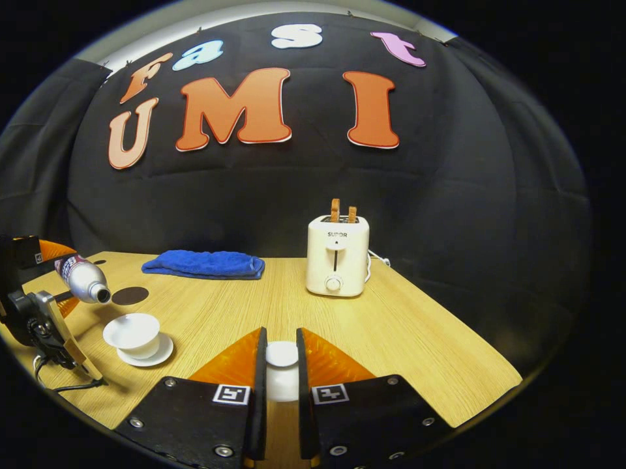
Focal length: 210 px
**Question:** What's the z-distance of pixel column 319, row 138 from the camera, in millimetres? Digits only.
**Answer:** 504

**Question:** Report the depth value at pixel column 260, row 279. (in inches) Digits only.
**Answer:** 19.3

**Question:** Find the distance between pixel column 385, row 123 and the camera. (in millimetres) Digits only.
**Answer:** 474

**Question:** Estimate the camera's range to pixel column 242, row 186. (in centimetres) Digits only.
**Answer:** 54.8

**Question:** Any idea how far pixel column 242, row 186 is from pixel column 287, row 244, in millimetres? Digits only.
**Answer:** 231

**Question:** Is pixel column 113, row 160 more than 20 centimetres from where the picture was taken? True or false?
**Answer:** true

